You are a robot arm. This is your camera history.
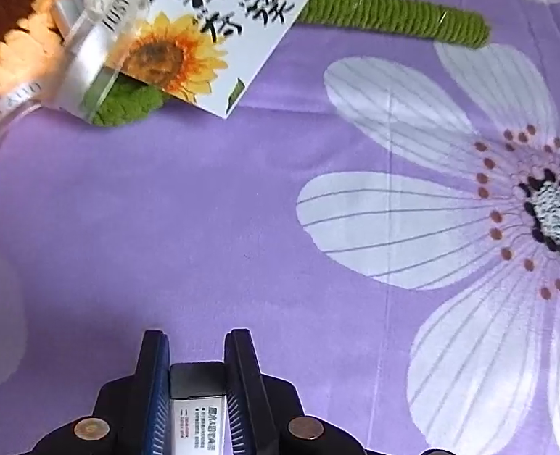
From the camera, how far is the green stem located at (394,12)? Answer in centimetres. 22.7
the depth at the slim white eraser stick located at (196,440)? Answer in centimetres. 11.5
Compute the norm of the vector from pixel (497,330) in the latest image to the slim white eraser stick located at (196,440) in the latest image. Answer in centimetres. 12.9
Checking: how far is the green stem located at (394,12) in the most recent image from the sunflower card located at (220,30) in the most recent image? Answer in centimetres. 10.1
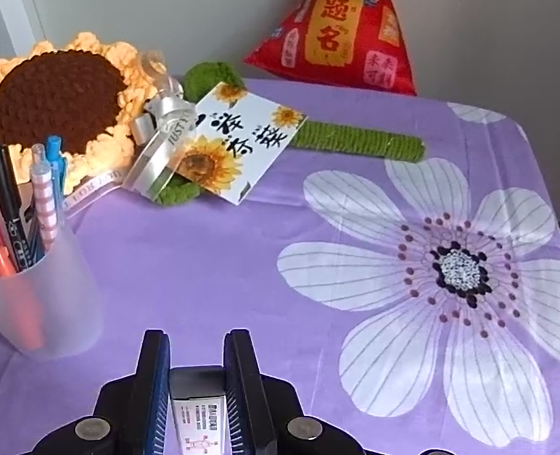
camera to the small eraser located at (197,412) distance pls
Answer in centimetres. 11.4
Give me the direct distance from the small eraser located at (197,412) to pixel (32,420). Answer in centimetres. 18.0
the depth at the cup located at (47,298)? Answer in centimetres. 20.9
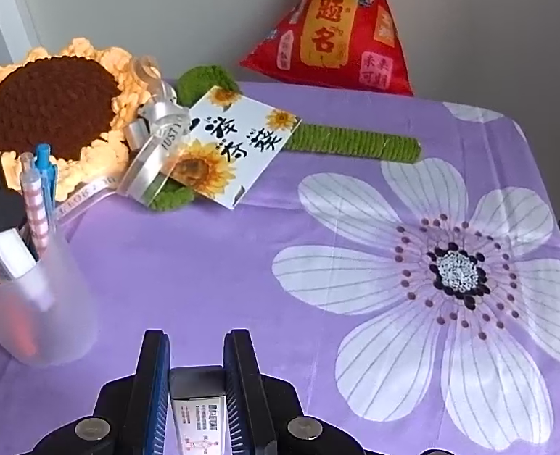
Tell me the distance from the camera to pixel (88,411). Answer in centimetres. 23.4
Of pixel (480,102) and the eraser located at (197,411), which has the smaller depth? eraser located at (197,411)
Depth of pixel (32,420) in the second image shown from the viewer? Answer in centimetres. 22.4
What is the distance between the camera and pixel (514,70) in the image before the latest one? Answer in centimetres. 60.6
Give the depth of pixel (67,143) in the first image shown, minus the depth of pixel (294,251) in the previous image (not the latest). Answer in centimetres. -11.7
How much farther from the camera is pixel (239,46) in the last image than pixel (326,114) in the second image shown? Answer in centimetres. 21.8
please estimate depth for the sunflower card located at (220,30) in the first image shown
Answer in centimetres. 20.3
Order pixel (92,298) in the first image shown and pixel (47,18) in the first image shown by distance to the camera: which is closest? pixel (92,298) in the first image shown
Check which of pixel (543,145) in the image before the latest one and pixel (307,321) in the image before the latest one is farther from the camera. pixel (543,145) in the image before the latest one
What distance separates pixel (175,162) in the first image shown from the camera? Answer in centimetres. 19.9
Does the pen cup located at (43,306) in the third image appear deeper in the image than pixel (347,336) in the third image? No
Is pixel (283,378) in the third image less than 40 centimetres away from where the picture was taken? Yes
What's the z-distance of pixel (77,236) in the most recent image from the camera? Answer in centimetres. 32.1
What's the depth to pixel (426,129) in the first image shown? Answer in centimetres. 21.3
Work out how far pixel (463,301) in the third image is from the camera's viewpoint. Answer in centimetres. 29.3
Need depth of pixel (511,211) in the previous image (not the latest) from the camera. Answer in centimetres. 34.9
